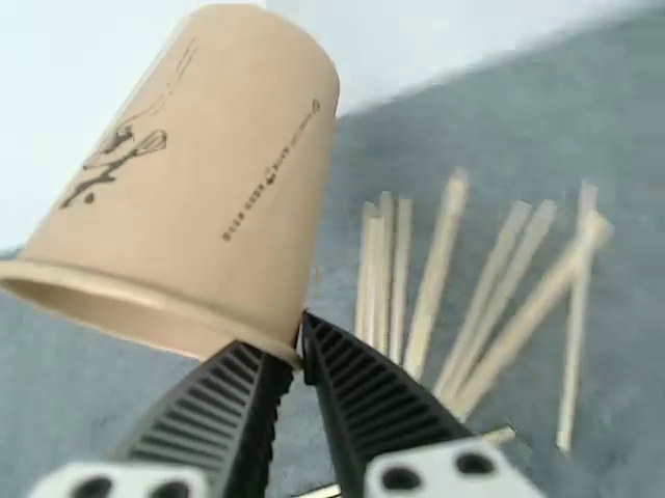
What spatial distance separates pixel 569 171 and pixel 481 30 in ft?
0.440

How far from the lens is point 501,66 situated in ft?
1.410

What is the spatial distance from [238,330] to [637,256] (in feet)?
1.120

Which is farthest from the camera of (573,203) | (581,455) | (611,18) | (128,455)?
(611,18)

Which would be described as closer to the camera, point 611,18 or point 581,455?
point 581,455

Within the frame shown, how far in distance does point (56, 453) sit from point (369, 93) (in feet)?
1.258

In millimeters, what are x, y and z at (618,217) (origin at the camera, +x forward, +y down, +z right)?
(355, -24, 217)

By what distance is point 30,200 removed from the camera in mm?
418

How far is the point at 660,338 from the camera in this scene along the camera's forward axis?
1.031 feet

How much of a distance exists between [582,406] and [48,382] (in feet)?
1.307

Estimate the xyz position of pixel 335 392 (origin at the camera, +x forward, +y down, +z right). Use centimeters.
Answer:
(9.7, 3.0, 0.1)

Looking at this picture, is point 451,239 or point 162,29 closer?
point 162,29

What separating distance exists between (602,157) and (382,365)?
35.7 centimetres

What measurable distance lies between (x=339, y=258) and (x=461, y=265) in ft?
0.315

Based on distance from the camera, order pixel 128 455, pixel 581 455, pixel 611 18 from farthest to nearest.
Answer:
pixel 611 18
pixel 581 455
pixel 128 455

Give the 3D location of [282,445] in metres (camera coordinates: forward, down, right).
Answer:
(0.328, 0.137, -0.034)

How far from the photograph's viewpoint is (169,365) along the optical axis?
1.206 feet

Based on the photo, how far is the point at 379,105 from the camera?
428mm

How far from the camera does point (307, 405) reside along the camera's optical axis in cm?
33.7

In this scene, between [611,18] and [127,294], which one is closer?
[127,294]

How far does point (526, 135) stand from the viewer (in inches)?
15.69

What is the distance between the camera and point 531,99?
41.2cm

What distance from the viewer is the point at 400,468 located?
7.4 cm
